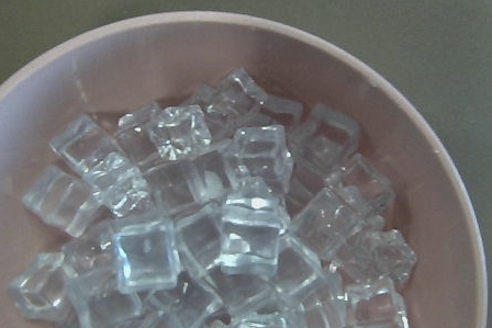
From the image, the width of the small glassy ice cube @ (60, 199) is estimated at 2.9 centimetres.
